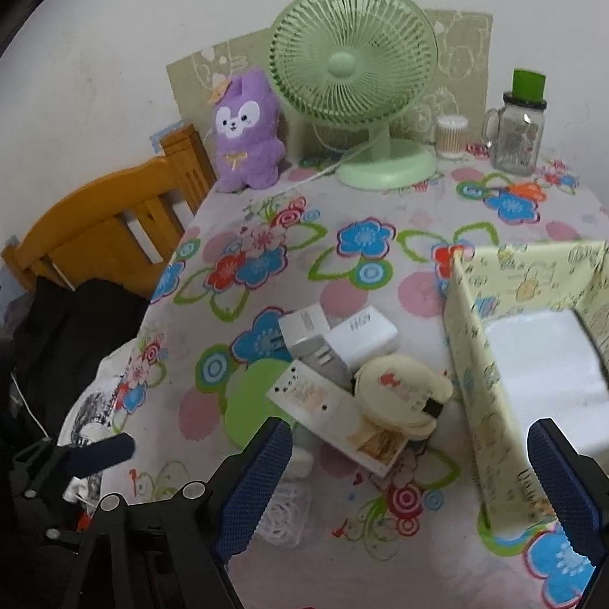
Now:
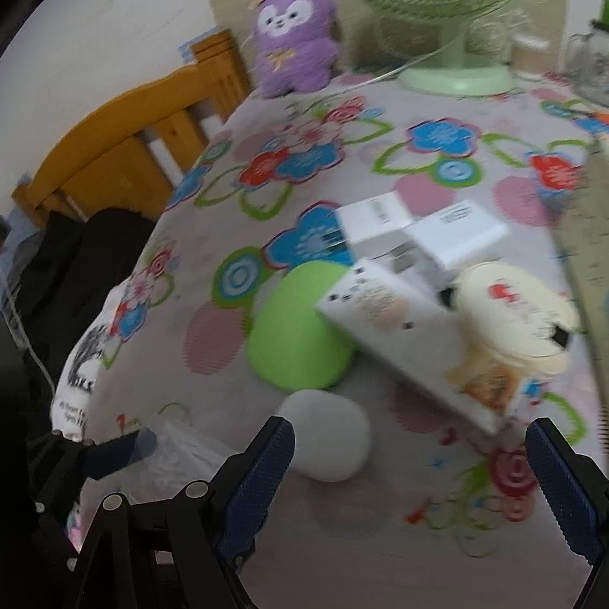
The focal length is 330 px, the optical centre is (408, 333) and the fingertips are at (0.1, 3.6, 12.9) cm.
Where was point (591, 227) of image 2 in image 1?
[453, 325]
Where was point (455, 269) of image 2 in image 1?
[356, 365]
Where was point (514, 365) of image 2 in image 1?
[395, 431]
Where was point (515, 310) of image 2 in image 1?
[398, 392]
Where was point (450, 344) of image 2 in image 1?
[351, 418]
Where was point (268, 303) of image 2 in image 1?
[235, 390]
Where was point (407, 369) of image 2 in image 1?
[324, 437]
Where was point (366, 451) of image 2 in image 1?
[304, 490]
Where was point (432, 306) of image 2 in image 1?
[341, 392]
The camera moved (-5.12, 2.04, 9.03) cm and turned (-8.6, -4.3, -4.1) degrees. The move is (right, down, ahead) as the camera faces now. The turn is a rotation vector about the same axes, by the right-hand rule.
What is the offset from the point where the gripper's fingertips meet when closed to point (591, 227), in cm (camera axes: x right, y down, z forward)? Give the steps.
Same point in image 1: (453, 325)
Lens distortion: too large to triangulate
Depth by eye ≈ 16.9 cm
Right of the camera ≈ 10.9 cm
Down from the camera ≈ -6.3 cm
Offset = (right, down, depth) − fingertips = (10.9, -6.3, 16.9) − (0.1, 3.6, 12.9) = (10.8, -9.9, 4.0) cm
Between the fingers? no
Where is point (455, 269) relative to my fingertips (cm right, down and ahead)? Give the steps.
Same point in image 1: (356, 365)
Lens distortion: small
With the camera's turn undone = (356, 365) rotated by (8.6, 4.3, 4.1) degrees = (381, 312)
Shift in x = 381 − 455 = -74 px
Pixels from centre = 381 − 408 = -27 px
Depth = (focal length × move right − pixels from centre × move ahead) / shift = (330 × (-5.12) − (-27) × 9.03) / (-74) = (-1689.6 − (-243.81)) / (-74) = -1445.79 / (-74) = 19.5 cm
Right of the camera = (x − centre x) × depth / focal length = (455 − 408) × 19.5 / 330 = 2.8 cm
Down from the camera = (y − centre y) × depth / focal length = (269 − 333) × 19.5 / 330 = -3.8 cm
Offset = (right, down, depth) − fingertips = (2.8, -3.8, 19.5) − (0.1, 3.6, 12.9) = (2.7, -7.4, 6.6) cm
Between the fingers? no
